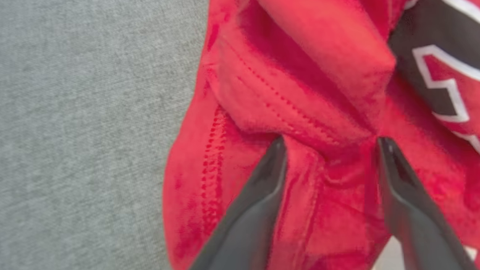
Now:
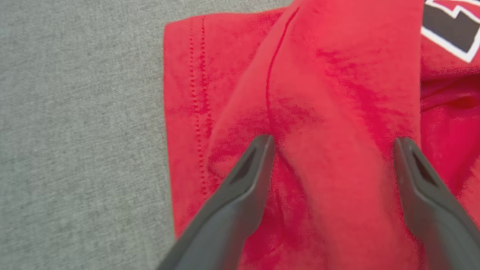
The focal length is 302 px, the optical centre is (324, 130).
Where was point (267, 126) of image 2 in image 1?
moved
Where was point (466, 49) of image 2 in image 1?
moved
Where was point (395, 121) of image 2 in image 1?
moved
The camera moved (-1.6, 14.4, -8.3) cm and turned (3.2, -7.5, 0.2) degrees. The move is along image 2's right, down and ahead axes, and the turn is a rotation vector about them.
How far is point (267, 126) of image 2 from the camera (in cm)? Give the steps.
In image 1: it moved, so can't triangulate
Depth ≈ 11.0 cm
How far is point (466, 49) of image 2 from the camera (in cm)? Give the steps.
In image 1: it moved, so can't triangulate
Depth ≈ 11.3 cm
